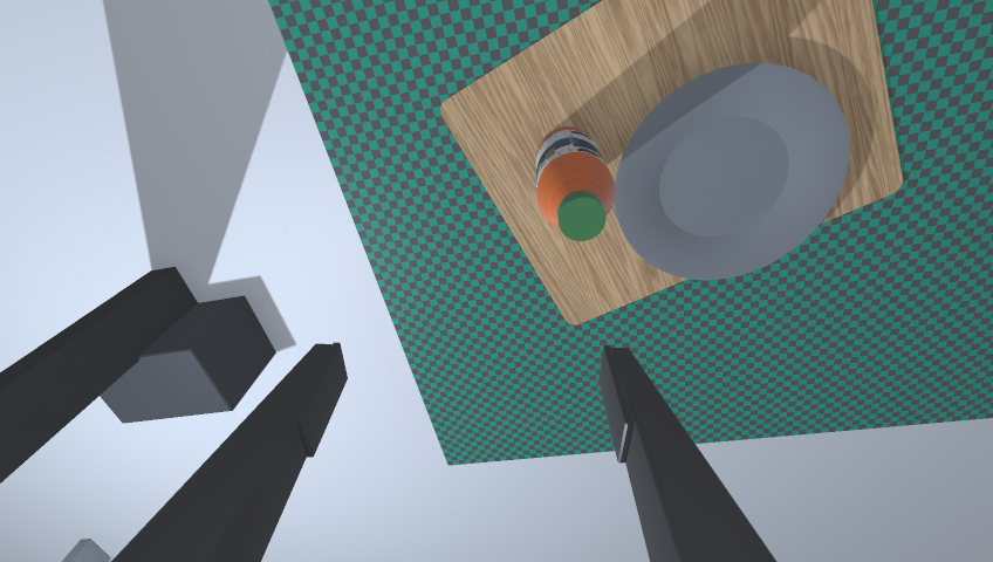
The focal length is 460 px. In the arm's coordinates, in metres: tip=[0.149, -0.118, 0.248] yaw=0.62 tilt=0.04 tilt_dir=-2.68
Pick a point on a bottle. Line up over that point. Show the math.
Bottle: at (573, 183)
Spot straight below the gripper: (512, 124)
Error right in the image ~ 0.045 m
Error up in the image ~ -0.013 m
Image right, in the arm's axes = (cos(yaw), sin(yaw)) = (cos(0.62), sin(0.62)) = (0.814, 0.581)
Image up, in the arm's axes = (-sin(yaw), cos(yaw)) = (-0.581, 0.814)
Move = error right * image right + error up * image up = 0.045 * (0.814, 0.581) + (-0.013) * (-0.581, 0.814) = (0.044, 0.016) m
New position = tip + move = (0.149, -0.118) + (0.044, 0.016) = (0.193, -0.102) m
Length of the move = sqrt(0.044**2 + 0.016**2) = 0.047 m
Already lined up (within 0.02 m)? 0.047 >= 0.02, so no
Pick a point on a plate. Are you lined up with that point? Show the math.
Plate: at (732, 171)
Spot straight below the gripper: (512, 124)
Error right in the image ~ 0.198 m
Error up in the image ~ -0.038 m
Image right, in the arm's axes = (cos(yaw), sin(yaw)) = (cos(0.62), sin(0.62)) = (0.814, 0.581)
Image up, in the arm's axes = (-sin(yaw), cos(yaw)) = (-0.581, 0.814)
Move = error right * image right + error up * image up = 0.198 * (0.814, 0.581) + (-0.038) * (-0.581, 0.814) = (0.183, 0.084) m
New position = tip + move = (0.149, -0.118) + (0.183, 0.084) = (0.332, -0.034) m
Length of the move = sqrt(0.183**2 + 0.084**2) = 0.201 m
Lined up (within 0.02 m)? 0.201 >= 0.02, so no
